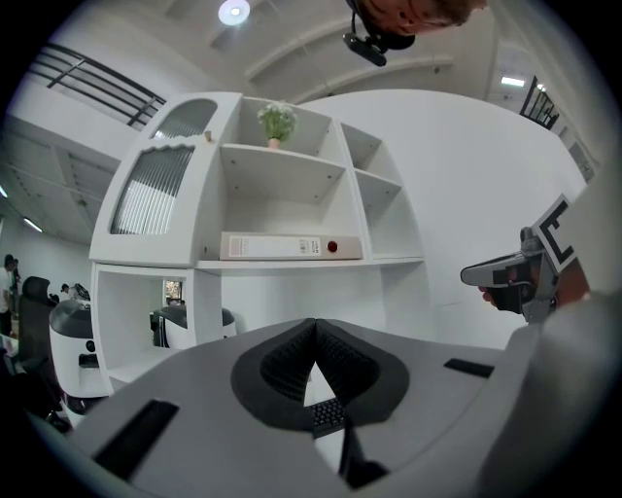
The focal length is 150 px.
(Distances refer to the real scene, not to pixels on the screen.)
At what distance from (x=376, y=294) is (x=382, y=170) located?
2.067ft

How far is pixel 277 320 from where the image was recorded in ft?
3.295

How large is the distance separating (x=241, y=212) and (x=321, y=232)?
333 millimetres

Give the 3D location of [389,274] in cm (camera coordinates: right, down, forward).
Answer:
(35.7, 12.9, 63.3)

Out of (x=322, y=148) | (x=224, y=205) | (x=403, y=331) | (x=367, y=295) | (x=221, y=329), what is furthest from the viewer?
(x=367, y=295)

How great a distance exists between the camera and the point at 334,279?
85.1 centimetres

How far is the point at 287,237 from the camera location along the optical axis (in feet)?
1.007

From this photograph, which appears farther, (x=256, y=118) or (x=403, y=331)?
(x=403, y=331)

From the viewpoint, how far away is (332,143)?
0.524 meters

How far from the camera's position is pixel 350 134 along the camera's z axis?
23.25 inches

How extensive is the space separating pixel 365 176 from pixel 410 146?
26.87 inches

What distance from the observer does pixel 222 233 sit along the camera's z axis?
0.263 metres

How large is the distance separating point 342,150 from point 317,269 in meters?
0.430

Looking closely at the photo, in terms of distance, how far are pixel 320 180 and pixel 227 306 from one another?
4.880 feet

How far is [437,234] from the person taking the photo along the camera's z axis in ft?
2.040

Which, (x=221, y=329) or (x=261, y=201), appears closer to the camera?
(x=221, y=329)

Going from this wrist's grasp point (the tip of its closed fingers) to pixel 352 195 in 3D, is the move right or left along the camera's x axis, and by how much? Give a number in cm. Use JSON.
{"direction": "right", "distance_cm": 11.2}

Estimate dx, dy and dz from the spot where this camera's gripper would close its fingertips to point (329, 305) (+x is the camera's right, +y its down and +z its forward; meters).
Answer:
(0.095, 0.296, 0.723)

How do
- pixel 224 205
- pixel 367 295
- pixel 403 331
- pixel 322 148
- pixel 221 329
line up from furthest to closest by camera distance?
pixel 367 295 > pixel 322 148 > pixel 403 331 > pixel 224 205 > pixel 221 329

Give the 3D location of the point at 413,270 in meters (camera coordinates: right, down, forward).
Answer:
(0.402, 0.095, 0.515)

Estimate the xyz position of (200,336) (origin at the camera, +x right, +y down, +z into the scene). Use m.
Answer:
(-0.220, 0.175, 0.221)

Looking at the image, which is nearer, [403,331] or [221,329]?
[221,329]

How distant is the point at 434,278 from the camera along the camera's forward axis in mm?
597

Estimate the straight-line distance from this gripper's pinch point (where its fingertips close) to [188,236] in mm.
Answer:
277

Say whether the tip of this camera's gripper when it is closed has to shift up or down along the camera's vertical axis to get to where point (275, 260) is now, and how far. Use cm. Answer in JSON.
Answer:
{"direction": "up", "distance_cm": 2.7}

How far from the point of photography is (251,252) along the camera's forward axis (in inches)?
10.90

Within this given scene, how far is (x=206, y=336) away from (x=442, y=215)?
41.48 inches
